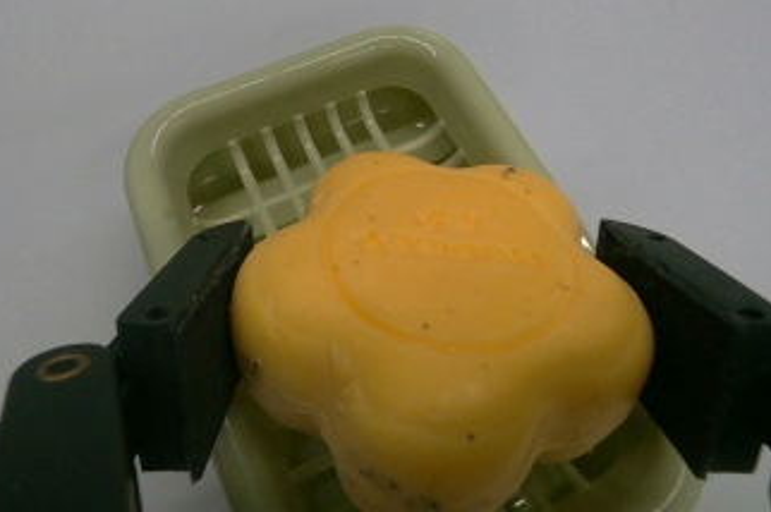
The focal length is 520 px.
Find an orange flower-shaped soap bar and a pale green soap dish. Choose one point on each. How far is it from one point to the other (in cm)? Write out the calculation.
Orange flower-shaped soap bar: at (444, 343), depth ≈ 6.4 cm
Pale green soap dish: at (233, 149), depth ≈ 12.9 cm
Gap in the image plane ≈ 5.4 cm
Depth gap = 12.9 - 6.4 = 6.5 cm
Total distance = sqrt(gap in the image plane^2 + depth gap^2) = sqrt(5.4^2 + 6.5^2) = 8.5 cm
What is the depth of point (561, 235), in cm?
7.7
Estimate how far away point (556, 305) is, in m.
0.068
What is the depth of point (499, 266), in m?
0.071
